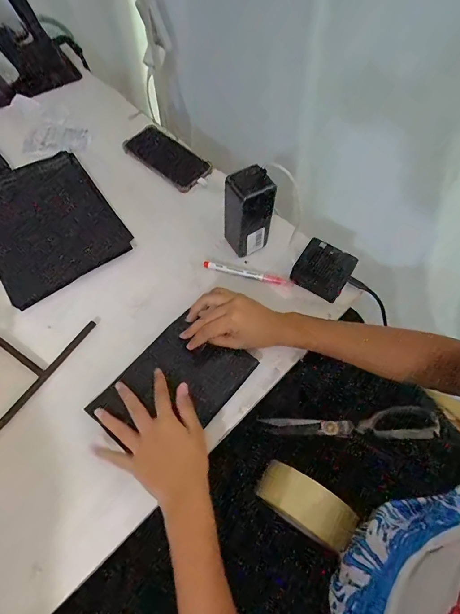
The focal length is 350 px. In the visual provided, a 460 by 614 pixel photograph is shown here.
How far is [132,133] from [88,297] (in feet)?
1.126

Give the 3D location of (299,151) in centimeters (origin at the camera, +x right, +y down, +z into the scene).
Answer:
(17.0, -37.9, 84.3)

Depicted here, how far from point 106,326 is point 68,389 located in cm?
9.5

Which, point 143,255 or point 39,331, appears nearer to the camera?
point 39,331

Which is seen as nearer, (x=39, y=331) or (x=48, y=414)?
(x=48, y=414)

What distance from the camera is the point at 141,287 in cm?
52.0

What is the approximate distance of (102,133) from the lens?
66.9 centimetres

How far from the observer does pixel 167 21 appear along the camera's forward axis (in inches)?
32.51

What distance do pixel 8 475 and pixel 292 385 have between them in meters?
0.383

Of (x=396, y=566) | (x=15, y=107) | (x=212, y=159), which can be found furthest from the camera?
(x=212, y=159)

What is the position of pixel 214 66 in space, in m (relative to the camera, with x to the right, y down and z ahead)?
(-0.036, -0.582, 0.839)

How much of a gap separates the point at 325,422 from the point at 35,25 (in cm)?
90.5

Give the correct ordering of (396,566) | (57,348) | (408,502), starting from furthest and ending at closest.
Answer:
(57,348), (408,502), (396,566)

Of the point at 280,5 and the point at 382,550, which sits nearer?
the point at 382,550

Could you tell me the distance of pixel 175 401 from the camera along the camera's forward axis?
15.81 inches

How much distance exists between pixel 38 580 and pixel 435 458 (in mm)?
477

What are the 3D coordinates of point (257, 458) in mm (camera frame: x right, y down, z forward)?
(41, 226, 520)

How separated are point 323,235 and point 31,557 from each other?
0.769m

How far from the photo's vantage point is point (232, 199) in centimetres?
46.1

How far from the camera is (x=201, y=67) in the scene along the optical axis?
0.869 m

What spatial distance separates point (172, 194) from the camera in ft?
1.948

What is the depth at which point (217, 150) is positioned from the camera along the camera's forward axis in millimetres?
893

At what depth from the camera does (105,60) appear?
3.060ft
